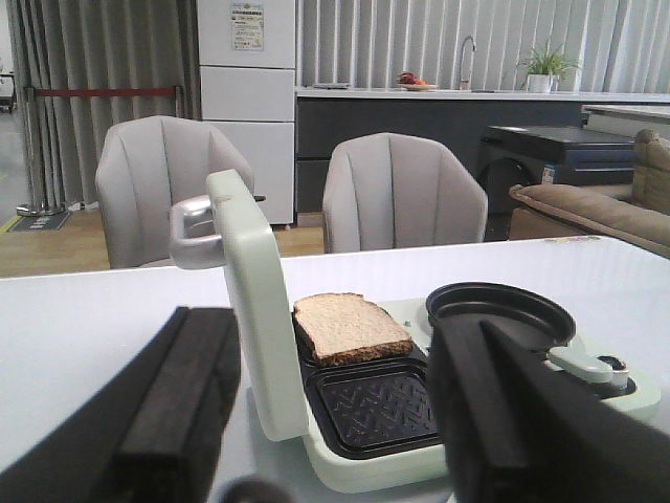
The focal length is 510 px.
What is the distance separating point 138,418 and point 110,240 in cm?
159.6

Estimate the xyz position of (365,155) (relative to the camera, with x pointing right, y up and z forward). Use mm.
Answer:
(85, 207, 1464)

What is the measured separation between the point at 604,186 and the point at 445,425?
2295 millimetres

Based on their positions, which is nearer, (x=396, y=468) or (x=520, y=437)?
(x=520, y=437)

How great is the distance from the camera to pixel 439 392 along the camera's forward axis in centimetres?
10.5

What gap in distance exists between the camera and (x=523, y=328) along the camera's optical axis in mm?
610

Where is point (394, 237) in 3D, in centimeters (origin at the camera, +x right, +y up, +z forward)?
(17.1, -2.7, 150.7)

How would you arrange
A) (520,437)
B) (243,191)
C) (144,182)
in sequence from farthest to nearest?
1. (144,182)
2. (243,191)
3. (520,437)

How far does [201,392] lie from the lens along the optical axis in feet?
0.28

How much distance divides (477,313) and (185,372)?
59.3 centimetres

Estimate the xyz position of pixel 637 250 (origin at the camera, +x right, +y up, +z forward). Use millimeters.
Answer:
(614, -46, 1056)

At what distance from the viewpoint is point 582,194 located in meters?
1.79

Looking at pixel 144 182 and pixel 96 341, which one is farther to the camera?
pixel 144 182

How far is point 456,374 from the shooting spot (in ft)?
0.31

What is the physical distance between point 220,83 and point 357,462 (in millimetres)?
3012

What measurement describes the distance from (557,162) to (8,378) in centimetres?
197.2

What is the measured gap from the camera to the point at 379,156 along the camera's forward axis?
1.48 meters

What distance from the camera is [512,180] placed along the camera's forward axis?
88.08 inches

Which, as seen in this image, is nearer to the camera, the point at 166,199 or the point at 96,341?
the point at 96,341

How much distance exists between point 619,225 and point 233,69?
2317mm

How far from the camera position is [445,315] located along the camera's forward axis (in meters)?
0.63

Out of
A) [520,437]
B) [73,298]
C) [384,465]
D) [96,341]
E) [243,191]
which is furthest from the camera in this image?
[73,298]

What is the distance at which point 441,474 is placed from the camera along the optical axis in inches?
16.60
